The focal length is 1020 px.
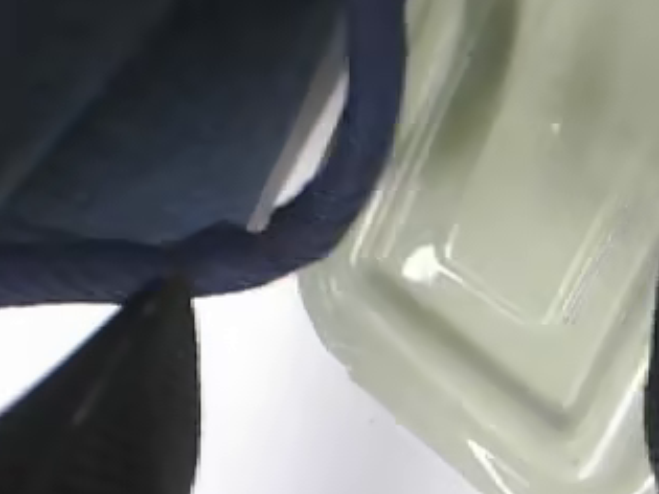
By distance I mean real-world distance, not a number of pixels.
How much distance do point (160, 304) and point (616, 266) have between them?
0.163 m

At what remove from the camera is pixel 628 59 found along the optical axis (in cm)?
23.7

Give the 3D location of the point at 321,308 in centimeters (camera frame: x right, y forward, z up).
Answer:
(-0.2, 30.8, -1.8)

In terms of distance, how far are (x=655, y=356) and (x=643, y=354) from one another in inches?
5.29

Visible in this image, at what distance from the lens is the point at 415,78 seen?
0.904ft

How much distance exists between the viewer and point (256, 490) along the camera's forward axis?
334mm

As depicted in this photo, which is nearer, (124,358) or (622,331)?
(124,358)

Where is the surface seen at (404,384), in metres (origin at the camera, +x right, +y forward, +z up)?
(0.021, 0.291, -0.038)

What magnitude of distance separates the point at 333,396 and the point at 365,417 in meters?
0.012

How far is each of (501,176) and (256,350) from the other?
0.105 metres

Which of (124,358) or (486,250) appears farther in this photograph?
(486,250)

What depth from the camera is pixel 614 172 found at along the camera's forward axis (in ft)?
0.797

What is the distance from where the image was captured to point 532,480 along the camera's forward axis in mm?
270

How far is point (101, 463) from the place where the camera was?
0.092m

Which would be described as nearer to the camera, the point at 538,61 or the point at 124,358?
the point at 124,358

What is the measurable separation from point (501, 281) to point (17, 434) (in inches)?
7.57

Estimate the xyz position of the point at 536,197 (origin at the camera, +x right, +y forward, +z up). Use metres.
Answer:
(0.052, 0.257, 0.012)

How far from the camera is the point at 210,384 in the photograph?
1.122 ft

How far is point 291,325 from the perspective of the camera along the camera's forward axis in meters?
0.317

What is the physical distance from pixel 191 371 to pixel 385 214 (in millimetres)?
174

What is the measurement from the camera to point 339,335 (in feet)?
1.000
